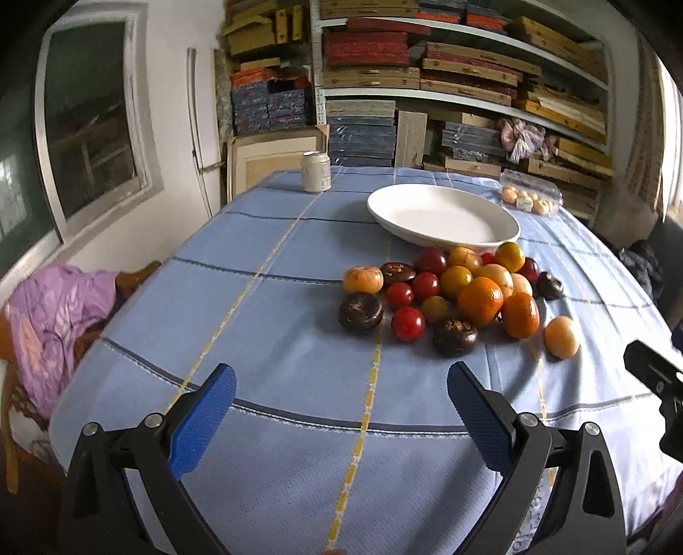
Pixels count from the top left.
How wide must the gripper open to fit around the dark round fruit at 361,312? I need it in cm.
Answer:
4.0 cm.
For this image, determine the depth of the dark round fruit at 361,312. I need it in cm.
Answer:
23.1 cm.
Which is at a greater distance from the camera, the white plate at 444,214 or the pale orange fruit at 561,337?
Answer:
The white plate.
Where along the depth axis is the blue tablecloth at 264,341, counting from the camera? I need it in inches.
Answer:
9.1 in.
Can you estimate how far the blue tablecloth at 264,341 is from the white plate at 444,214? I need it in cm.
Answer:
37.6 cm.
